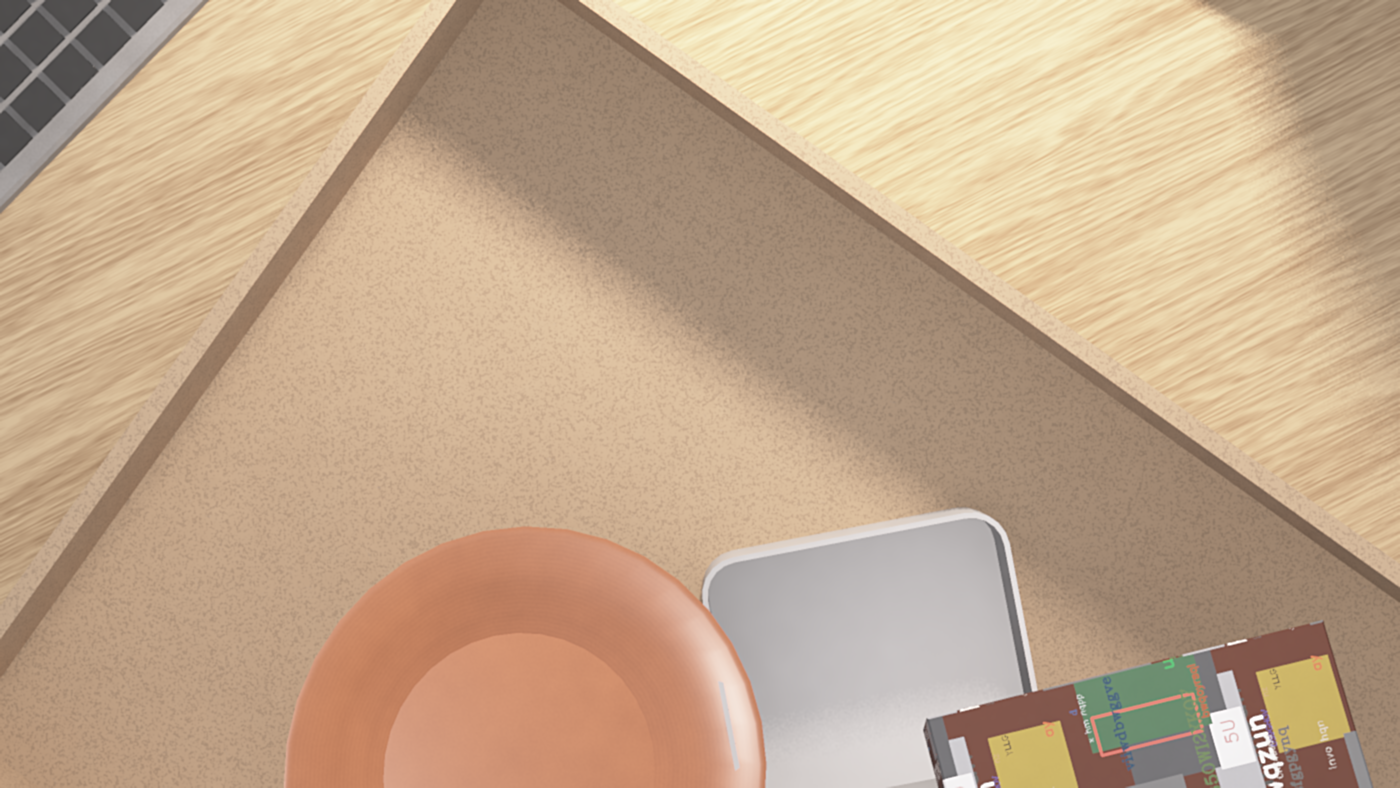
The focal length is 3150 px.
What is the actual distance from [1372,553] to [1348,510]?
0.076m

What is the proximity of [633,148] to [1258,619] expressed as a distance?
1.051 ft

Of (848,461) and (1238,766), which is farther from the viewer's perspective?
(848,461)

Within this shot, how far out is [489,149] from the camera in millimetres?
1286

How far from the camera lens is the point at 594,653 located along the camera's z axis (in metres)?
1.239

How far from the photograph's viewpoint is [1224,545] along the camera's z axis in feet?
4.224

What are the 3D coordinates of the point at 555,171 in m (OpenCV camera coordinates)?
(-0.059, -0.091, 1.286)

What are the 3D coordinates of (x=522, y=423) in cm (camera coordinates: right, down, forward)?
(-7.3, 1.2, 128.7)

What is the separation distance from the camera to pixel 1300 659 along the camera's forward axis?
1.209m

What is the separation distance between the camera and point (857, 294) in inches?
50.65

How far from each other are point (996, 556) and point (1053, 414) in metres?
0.063

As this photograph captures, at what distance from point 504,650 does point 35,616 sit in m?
0.194

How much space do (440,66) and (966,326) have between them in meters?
0.240

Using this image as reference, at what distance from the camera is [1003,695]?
1285mm

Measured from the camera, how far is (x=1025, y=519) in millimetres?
1287

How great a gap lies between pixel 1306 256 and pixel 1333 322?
1.15 inches

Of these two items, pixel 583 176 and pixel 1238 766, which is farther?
pixel 583 176

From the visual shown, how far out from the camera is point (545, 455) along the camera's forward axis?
1287 mm

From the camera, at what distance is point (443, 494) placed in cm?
128.7

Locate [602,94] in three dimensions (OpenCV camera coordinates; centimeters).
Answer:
(-4.0, -12.2, 128.6)
